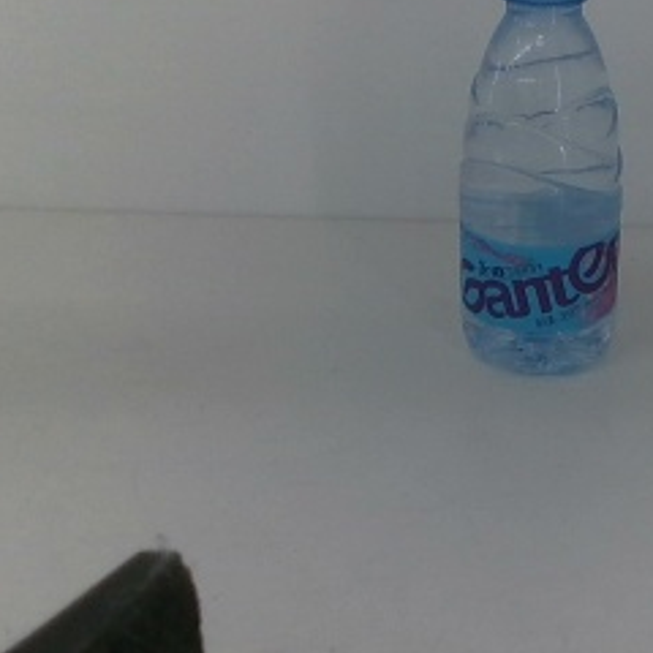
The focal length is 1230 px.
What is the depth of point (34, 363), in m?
0.514
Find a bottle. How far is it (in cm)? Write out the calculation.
Location: (542, 167)
Edge pixels: (463, 160), (618, 160)
Size in pixels = 618 - 463 = 155 px
Real size ~ 6.2 cm
Distance from the camera = focal length * real size / size in pixels = 1230 * 6.2 / 155 = 49.2 cm
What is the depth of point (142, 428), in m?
0.472
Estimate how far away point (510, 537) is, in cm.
41.7
